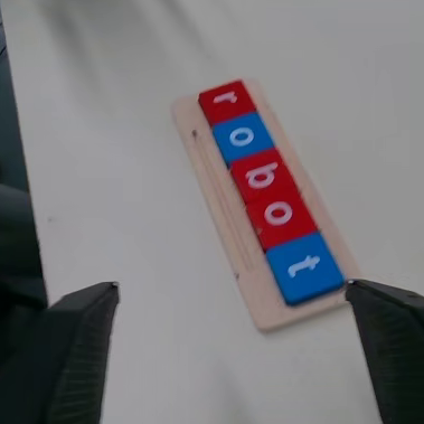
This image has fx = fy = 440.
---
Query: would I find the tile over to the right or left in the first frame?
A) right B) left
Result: A
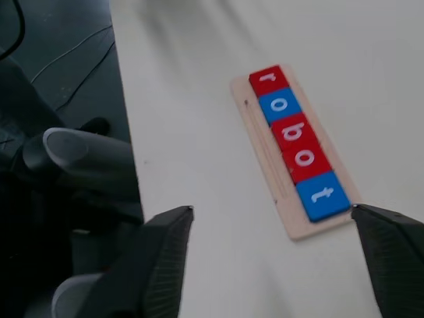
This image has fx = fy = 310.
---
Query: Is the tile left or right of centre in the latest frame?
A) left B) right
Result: B
